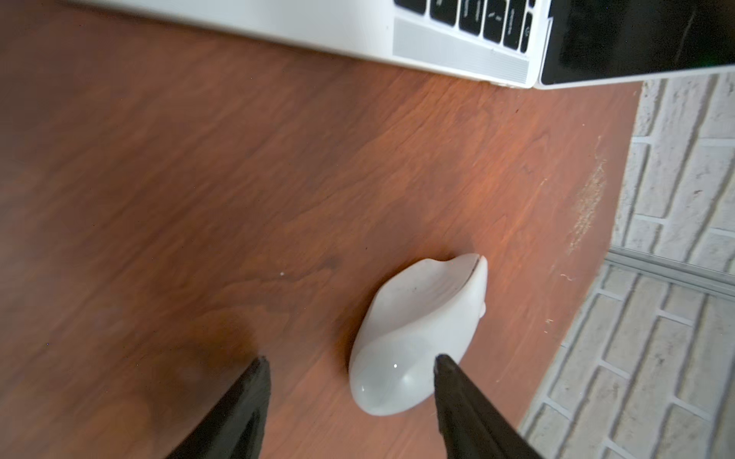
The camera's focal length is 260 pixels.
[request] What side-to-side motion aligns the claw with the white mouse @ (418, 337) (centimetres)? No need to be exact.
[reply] Right by 3 centimetres
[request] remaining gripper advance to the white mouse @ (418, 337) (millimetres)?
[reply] 23 millimetres
